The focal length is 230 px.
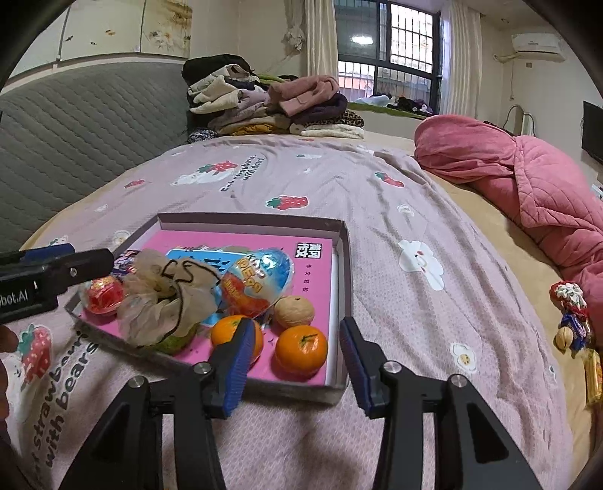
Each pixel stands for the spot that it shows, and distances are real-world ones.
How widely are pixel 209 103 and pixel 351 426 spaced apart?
4.687 ft

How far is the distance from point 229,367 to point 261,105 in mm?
1377

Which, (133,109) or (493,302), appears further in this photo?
(133,109)

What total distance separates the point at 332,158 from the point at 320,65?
2103mm

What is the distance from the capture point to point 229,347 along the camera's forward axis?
0.293 feet

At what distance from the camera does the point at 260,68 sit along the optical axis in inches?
76.91

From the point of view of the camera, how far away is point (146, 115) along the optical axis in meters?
0.76

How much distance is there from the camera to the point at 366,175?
0.52 m

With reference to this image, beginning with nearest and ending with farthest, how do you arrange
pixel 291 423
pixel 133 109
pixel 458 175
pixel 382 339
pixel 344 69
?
pixel 291 423 < pixel 382 339 < pixel 458 175 < pixel 133 109 < pixel 344 69

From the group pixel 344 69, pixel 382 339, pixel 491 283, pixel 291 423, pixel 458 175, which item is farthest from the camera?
pixel 344 69

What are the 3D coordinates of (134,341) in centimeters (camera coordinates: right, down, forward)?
(-12.0, 5.7, 13.0)

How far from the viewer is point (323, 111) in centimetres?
96.1

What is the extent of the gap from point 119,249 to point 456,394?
36.9cm

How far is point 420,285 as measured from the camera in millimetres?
233

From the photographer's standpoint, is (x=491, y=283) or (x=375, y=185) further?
(x=375, y=185)

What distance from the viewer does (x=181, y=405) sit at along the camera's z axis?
5.4 centimetres

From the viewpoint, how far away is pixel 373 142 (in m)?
0.99

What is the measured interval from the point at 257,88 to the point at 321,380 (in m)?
1.56

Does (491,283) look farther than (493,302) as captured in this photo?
Yes

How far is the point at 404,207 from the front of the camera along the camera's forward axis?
39.9 centimetres

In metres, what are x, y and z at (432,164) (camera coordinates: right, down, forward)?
(0.441, -0.330, 0.624)

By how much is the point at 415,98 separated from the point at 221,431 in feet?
12.46

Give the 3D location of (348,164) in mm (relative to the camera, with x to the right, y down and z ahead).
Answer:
(135, -269, 579)
